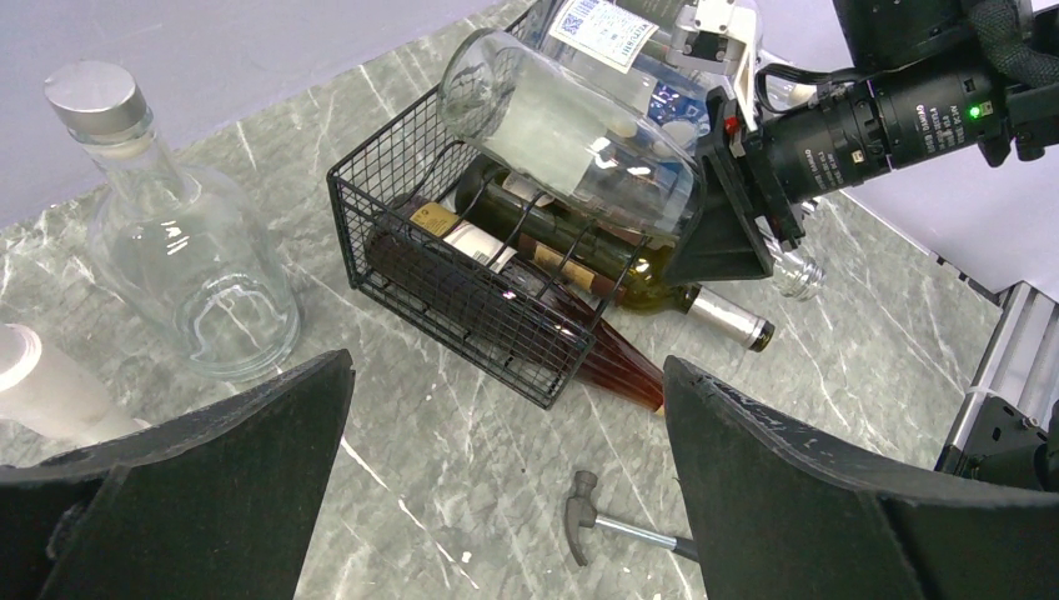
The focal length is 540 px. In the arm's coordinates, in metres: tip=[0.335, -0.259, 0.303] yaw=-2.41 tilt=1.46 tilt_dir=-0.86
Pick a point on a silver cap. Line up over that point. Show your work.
Silver cap: pixel (94, 94)
Going straight down, the gripper lands at: (452, 539)
Gap right in the picture ≈ -0.176 m
Gap up in the picture ≈ 0.131 m
Picture right, in the arm's axes = (cos(yaw), sin(yaw)) = (cos(-2.41), sin(-2.41)) = (-0.744, -0.668)
Picture up, in the arm's axes = (-sin(yaw), cos(yaw)) = (0.668, -0.744)
Move = gap right * picture right + gap up * picture up = -0.176 * (-0.744, -0.668) + 0.131 * (0.668, -0.744) = (0.218, 0.020) m
Target = tip + move = (0.335, -0.259) + (0.218, 0.020) = (0.553, -0.239) m
Distance to move = sqrt(0.218^2 + 0.020^2) = 0.219 m
Lined up before moving (within 0.02 m)? 0.219 >= 0.02, so no
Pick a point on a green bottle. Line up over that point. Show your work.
Green bottle: pixel (495, 193)
Going straight down, the gripper lands at: (452, 539)
Gap right in the picture ≈ 0.010 m
Gap up in the picture ≈ 0.261 m
Picture right, in the arm's axes = (cos(yaw), sin(yaw)) = (cos(-2.41), sin(-2.41)) = (-0.744, -0.668)
Picture up, in the arm's axes = (-sin(yaw), cos(yaw)) = (0.668, -0.744)
Move = gap right * picture right + gap up * picture up = 0.010 * (-0.744, -0.668) + 0.261 * (0.668, -0.744) = (0.167, -0.201) m
Target = tip + move = (0.335, -0.259) + (0.167, -0.201) = (0.502, -0.460) m
Distance to move = sqrt(0.167^2 + (-0.201)^2) = 0.261 m
Lined up before moving (within 0.02 m)? 0.261 >= 0.02, so no
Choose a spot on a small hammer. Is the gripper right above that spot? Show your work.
Small hammer: pixel (582, 518)
Going straight down, the gripper lands at: (452, 539)
Gap right in the picture ≈ 0.093 m
Gap up in the picture ≈ 0.016 m
Picture right, in the arm's axes = (cos(yaw), sin(yaw)) = (cos(-2.41), sin(-2.41)) = (-0.744, -0.668)
Picture up, in the arm's axes = (-sin(yaw), cos(yaw)) = (0.668, -0.744)
Move = gap right * picture right + gap up * picture up = 0.093 * (-0.744, -0.668) + 0.016 * (0.668, -0.744) = (-0.059, -0.074) m
Target = tip + move = (0.335, -0.259) + (-0.059, -0.074) = (0.276, -0.333) m
Distance to move = sqrt((-0.059)^2 + (-0.074)^2) = 0.095 m
Lined up (within 0.02 m)? 0.095 >= 0.02, so no
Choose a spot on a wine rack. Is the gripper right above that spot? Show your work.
Wine rack: pixel (410, 161)
Going straight down, the gripper lands at: (452, 539)
Gap right in the picture ≈ -0.072 m
Gap up in the picture ≈ 0.349 m
Picture right, in the arm's axes = (cos(yaw), sin(yaw)) = (cos(-2.41), sin(-2.41)) = (-0.744, -0.668)
Picture up, in the arm's axes = (-sin(yaw), cos(yaw)) = (0.668, -0.744)
Move = gap right * picture right + gap up * picture up = -0.072 * (-0.744, -0.668) + 0.349 * (0.668, -0.744) = (0.287, -0.212) m
Target = tip + move = (0.335, -0.259) + (0.287, -0.212) = (0.622, -0.471) m
Distance to move = sqrt(0.287^2 + (-0.212)^2) = 0.357 m
Lined up (within 0.02 m)? 0.357 >= 0.02, so no
